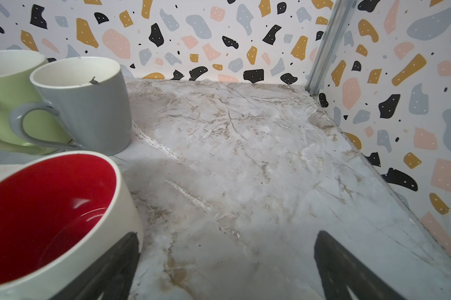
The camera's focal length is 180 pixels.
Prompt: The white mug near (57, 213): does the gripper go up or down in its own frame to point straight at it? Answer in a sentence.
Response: It's down.

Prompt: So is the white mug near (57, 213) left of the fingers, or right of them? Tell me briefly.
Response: Should be left.

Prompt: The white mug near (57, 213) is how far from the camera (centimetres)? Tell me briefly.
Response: 16.5 cm or so.

